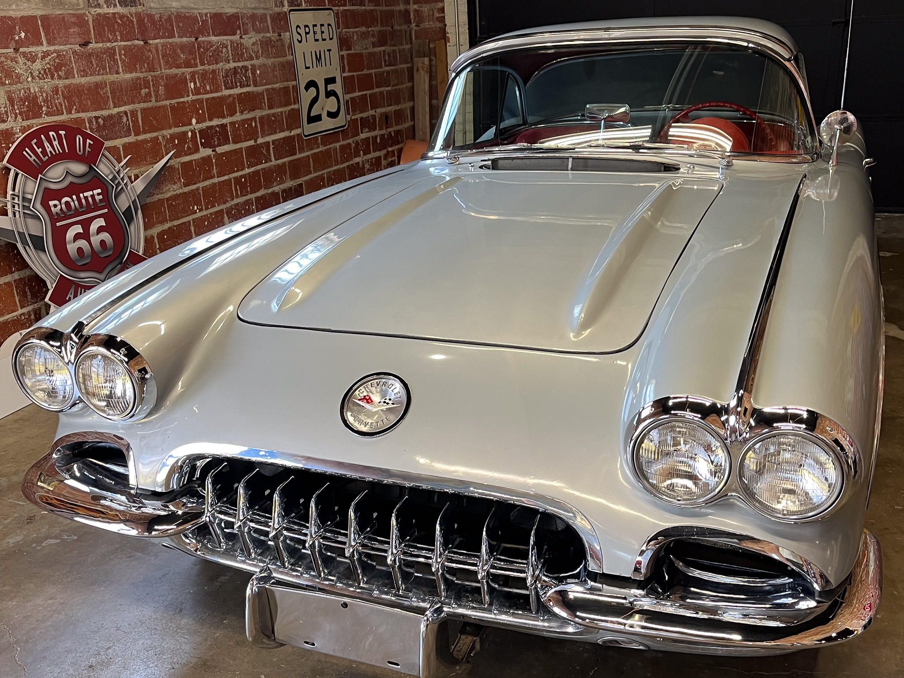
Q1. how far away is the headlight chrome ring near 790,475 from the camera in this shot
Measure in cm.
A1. 179.3 cm

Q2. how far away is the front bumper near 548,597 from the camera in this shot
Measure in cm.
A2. 191.1 cm

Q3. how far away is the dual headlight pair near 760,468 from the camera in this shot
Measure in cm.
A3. 179.6 cm

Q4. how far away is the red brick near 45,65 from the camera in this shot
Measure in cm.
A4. 384.9 cm

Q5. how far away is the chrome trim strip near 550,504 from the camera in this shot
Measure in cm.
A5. 190.3 cm

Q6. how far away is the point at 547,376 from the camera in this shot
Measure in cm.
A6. 204.1 cm

